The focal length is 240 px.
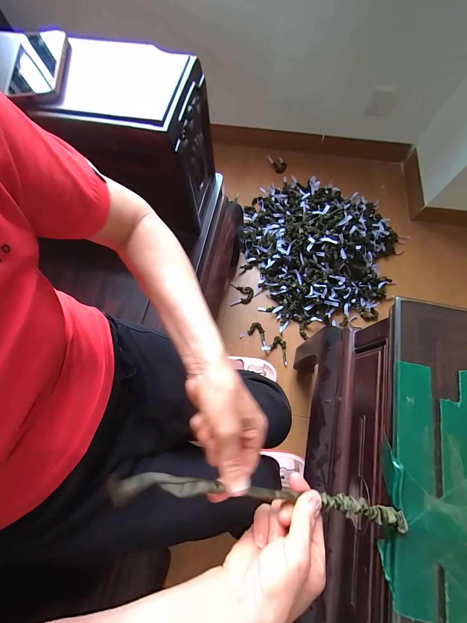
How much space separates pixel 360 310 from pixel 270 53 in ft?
2.598

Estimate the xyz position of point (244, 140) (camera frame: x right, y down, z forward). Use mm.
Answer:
(50, -804, 1151)

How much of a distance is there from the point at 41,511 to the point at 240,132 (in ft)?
4.524

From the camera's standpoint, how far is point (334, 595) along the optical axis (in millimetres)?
353

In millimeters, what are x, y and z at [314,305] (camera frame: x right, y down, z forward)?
(301, -23, 910)

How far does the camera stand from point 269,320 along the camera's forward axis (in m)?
0.944

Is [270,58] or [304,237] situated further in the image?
[304,237]

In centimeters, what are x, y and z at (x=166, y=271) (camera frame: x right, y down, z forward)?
(-7.5, -4.5, 27.5)

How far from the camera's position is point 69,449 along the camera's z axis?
0.279 m

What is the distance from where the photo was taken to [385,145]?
1.072 metres

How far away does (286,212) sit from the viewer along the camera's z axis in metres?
0.984

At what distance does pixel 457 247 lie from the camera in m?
1.009

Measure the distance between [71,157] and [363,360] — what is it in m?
0.534

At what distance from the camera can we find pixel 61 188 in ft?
0.665

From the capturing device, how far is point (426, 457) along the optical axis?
0.907 feet

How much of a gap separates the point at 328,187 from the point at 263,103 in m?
0.455

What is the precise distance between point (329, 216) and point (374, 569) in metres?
0.869

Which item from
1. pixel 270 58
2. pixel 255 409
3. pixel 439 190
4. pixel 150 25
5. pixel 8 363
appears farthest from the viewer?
pixel 439 190

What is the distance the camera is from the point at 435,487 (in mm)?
269

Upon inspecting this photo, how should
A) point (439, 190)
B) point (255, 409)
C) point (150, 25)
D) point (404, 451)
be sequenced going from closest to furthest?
point (255, 409)
point (404, 451)
point (150, 25)
point (439, 190)

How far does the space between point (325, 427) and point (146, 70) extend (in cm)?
81.6

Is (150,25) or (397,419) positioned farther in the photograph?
(150,25)

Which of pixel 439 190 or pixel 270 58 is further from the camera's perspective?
pixel 439 190
